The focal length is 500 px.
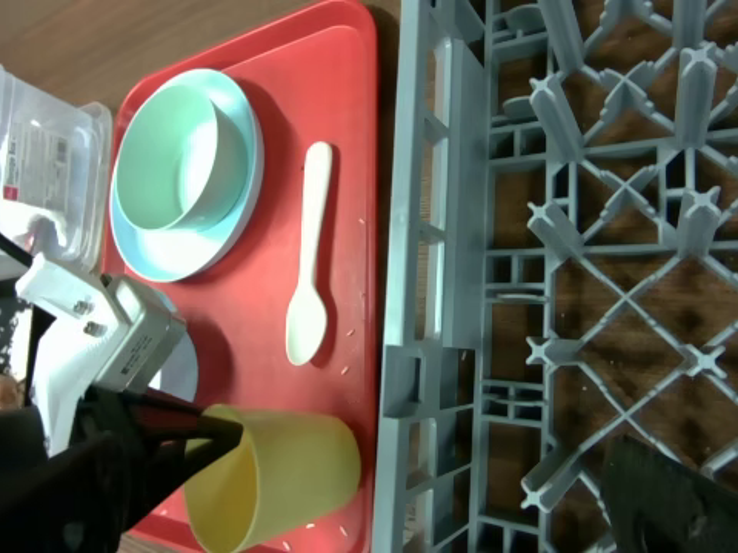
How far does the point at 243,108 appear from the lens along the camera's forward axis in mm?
387

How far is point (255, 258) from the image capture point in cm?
38.5

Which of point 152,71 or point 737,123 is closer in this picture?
point 737,123

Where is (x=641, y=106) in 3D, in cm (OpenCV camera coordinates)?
(13.3, -8.3, 24.3)

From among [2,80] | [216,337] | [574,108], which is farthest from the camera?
[2,80]

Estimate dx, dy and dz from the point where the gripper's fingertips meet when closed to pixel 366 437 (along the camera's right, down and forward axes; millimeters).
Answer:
(0, 66, 216)

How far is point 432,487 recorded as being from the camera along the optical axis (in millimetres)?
230

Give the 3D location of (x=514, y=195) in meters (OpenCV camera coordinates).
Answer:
(0.082, -0.046, 0.284)

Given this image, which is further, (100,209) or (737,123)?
(100,209)

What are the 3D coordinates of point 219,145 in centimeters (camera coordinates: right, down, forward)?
(-11.0, -9.6, 36.3)

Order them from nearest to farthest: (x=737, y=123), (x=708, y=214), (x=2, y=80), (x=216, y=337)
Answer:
(x=708, y=214), (x=737, y=123), (x=216, y=337), (x=2, y=80)

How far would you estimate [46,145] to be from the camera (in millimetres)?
477

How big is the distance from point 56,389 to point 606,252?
0.870ft

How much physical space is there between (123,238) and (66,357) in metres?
0.261

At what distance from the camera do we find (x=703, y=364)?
0.215 m

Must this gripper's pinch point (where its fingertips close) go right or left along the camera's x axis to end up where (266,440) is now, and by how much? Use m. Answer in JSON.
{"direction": "left", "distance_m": 0.052}

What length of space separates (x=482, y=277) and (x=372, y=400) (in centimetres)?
10.1

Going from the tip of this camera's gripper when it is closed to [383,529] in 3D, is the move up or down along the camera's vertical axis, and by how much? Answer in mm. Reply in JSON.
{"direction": "down", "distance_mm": 66}

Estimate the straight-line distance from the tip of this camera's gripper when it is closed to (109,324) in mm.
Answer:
161

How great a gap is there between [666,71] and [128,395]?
31.3cm

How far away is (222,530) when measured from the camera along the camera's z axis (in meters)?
0.265

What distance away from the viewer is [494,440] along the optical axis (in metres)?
0.274

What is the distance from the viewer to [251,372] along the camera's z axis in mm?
372

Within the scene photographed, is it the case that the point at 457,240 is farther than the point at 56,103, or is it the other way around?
the point at 56,103

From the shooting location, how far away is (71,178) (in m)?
0.496

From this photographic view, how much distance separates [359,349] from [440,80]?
0.170 metres

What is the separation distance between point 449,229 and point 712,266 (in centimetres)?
12.0
